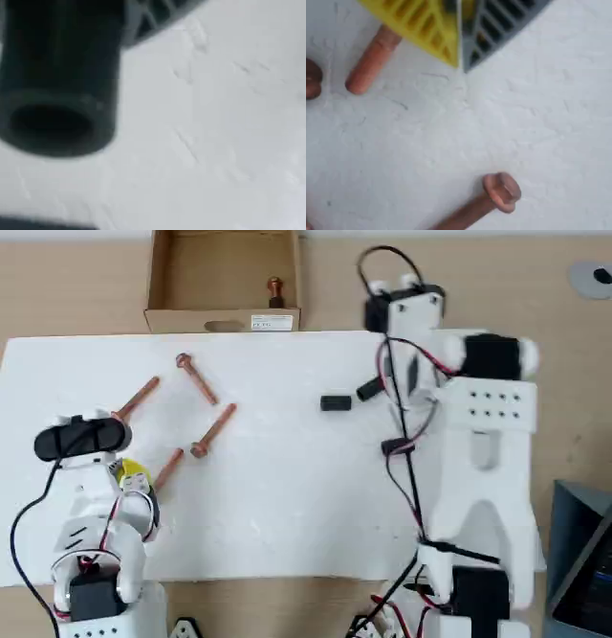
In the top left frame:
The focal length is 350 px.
depth of point (296, 62) ... 232 millimeters
range point (67, 219) to point (81, 218) ... 11 millimeters
distance point (127, 144) to point (110, 182) ... 34 millimeters
farther target (point (255, 52), point (67, 219)) ... Point (67, 219)
Euclidean point (296, 62)–point (255, 52) ... 29 millimeters
depth gap point (81, 218) vs point (204, 41) ... 45 millimeters
